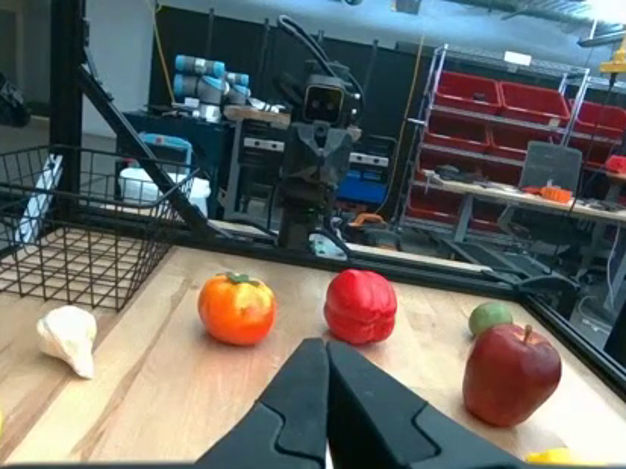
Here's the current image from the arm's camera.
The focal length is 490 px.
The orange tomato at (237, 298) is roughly 74 millimeters across.
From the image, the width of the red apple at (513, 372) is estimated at 90 millimeters.
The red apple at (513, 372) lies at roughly 400 millimeters from the camera.
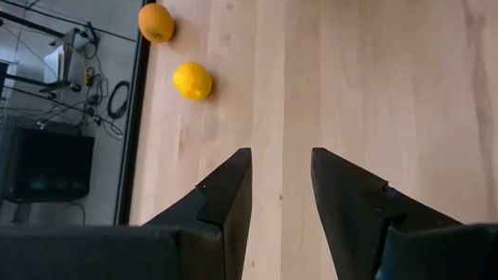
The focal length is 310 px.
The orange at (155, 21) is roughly 59 millimeters across.
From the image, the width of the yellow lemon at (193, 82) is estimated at 47 millimeters.
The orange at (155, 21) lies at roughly 506 millimeters from the camera.
